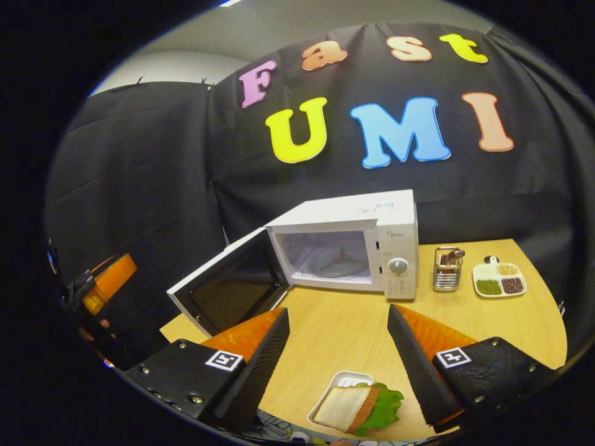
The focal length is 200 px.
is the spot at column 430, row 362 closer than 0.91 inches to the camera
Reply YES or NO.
NO
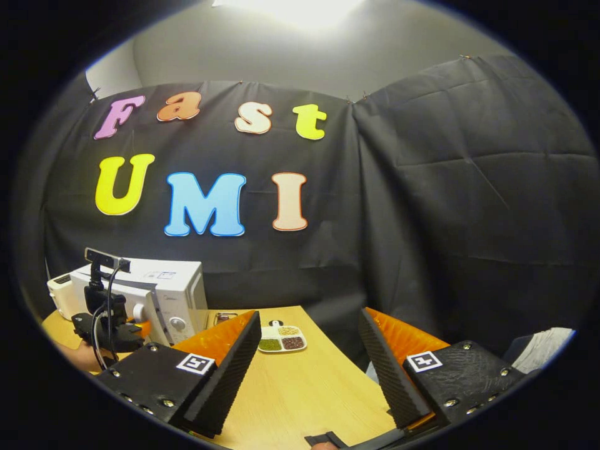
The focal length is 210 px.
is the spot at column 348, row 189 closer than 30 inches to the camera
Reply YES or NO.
NO
